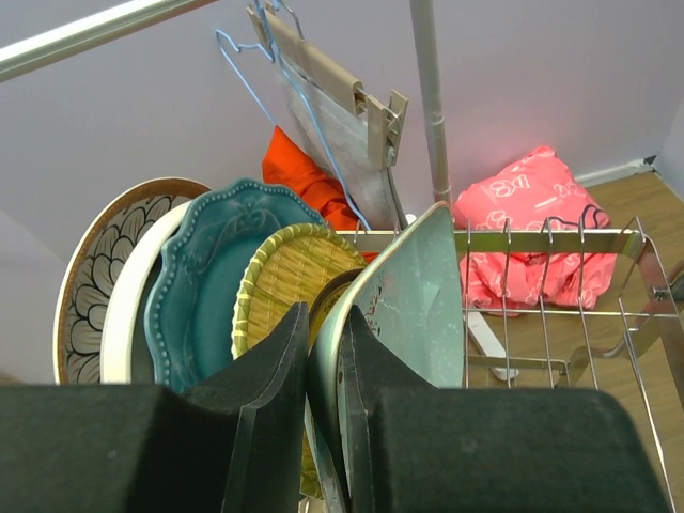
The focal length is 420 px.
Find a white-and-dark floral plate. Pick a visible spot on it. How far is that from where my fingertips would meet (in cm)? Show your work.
Where the fingertips would meet: at (326, 314), depth ≈ 14.9 cm
White-and-dark floral plate: at (114, 232), depth ≈ 24.6 cm
Ahead = object depth − fingertip depth = 24.6 − 14.9 = 9.7 cm
Right of the fingertips ≈ -13.0 cm
Down from the fingertips ≈ -3.6 cm
Distance = √(ahead² + right² + down²) = √(9.7² + (-13.0)² + (-3.6)²) = 16.6 cm
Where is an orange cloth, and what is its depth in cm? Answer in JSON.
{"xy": [289, 166], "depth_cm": 50.2}
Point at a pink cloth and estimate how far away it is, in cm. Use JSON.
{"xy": [535, 189], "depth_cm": 73.7}
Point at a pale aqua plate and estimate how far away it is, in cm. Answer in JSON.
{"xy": [227, 223], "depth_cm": 25.6}
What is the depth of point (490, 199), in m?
0.741
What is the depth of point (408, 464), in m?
0.030
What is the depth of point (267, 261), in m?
0.253
